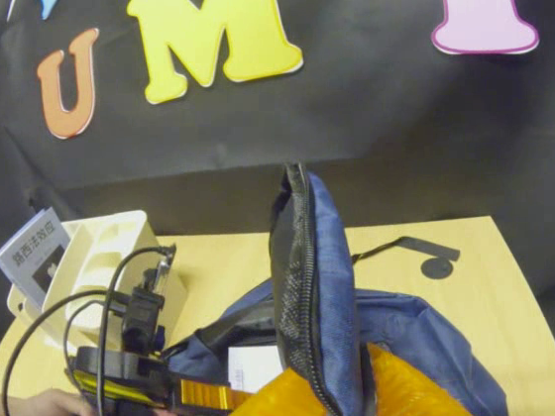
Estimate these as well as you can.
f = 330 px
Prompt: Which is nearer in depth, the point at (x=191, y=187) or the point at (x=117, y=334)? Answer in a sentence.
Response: Looking at the point at (x=191, y=187) and the point at (x=117, y=334), the camera sits closer to the point at (x=117, y=334).

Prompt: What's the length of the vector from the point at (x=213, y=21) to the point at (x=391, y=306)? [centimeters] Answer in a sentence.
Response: A straight line from the point at (x=213, y=21) to the point at (x=391, y=306) would be 61.8 cm long.

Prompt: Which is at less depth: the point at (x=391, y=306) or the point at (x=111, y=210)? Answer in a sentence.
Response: Depth-wise, of the point at (x=391, y=306) and the point at (x=111, y=210), the nearer is the point at (x=391, y=306).

